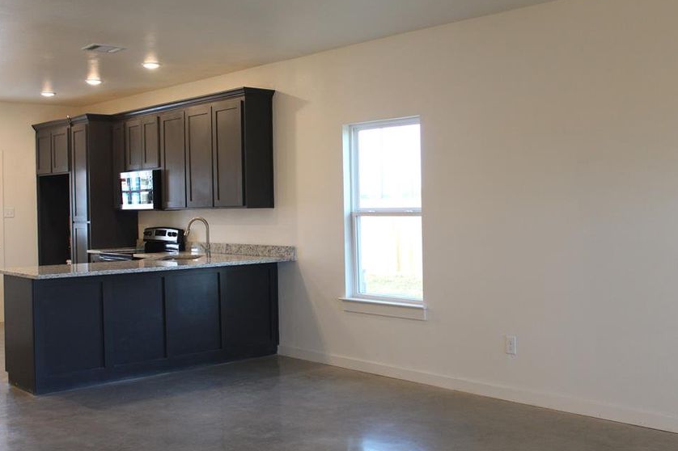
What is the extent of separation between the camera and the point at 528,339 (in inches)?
191

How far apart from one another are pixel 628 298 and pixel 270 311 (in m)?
3.21

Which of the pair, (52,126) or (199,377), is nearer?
(199,377)

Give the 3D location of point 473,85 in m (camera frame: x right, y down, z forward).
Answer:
(0.93, -0.97, 5.09)

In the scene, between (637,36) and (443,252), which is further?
(443,252)

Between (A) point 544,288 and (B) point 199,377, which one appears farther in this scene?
(B) point 199,377

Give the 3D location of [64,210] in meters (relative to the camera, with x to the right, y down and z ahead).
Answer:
(-3.42, -0.19, 9.15)

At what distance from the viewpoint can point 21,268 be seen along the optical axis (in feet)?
18.6

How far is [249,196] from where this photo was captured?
253 inches

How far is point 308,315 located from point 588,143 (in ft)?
9.46

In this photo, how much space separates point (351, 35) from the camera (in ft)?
18.1

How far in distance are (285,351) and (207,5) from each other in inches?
126

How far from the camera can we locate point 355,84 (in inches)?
231

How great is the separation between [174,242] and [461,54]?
3.81 m

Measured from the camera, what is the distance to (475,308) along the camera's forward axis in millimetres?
5136

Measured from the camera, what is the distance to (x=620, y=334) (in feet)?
14.5

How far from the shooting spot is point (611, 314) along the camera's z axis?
4448mm

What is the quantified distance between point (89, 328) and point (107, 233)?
2.77m

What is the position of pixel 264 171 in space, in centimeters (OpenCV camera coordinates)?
(-66, -48, 652)

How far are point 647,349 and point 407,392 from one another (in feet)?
5.45

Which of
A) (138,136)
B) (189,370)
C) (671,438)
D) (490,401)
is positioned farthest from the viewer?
(138,136)

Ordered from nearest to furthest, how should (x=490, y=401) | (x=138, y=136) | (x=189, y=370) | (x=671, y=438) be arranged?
(x=671, y=438), (x=490, y=401), (x=189, y=370), (x=138, y=136)

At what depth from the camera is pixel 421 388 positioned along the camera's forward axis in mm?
5312
